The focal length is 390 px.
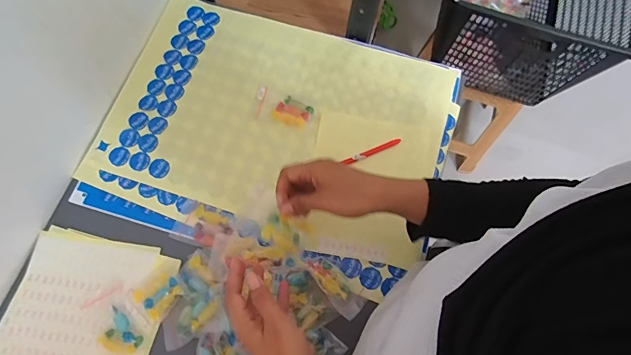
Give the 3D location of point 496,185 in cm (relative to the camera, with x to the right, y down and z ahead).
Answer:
(19.8, 0.9, 43.1)

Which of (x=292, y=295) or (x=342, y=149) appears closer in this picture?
(x=292, y=295)

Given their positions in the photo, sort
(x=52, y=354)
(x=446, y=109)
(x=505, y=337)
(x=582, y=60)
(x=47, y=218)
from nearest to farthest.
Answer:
(x=505, y=337) < (x=52, y=354) < (x=47, y=218) < (x=446, y=109) < (x=582, y=60)

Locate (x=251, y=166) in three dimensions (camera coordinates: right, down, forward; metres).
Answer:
(-0.089, -0.015, 0.534)

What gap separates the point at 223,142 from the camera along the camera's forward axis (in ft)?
1.78

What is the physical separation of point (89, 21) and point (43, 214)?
0.27 m

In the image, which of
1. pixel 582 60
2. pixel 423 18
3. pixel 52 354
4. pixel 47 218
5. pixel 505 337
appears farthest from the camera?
pixel 423 18

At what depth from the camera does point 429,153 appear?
56.1 cm

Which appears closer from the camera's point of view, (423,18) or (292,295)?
(292,295)

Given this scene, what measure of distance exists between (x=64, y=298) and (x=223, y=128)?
0.979ft

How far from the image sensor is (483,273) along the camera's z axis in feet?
0.79

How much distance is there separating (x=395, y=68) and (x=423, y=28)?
101.3 centimetres

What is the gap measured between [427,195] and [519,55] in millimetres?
629

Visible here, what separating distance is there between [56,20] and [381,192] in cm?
47.0

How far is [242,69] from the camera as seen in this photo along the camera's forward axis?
59.2 centimetres

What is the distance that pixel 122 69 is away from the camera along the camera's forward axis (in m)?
0.56

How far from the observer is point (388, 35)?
153.8 centimetres

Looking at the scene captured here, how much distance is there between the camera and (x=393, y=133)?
56.2 centimetres

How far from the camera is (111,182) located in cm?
51.7

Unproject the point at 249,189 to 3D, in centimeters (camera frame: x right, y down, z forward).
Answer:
(-9.1, 1.6, 52.5)

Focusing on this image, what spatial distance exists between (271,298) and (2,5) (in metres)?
0.47

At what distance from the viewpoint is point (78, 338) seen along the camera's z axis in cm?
45.1
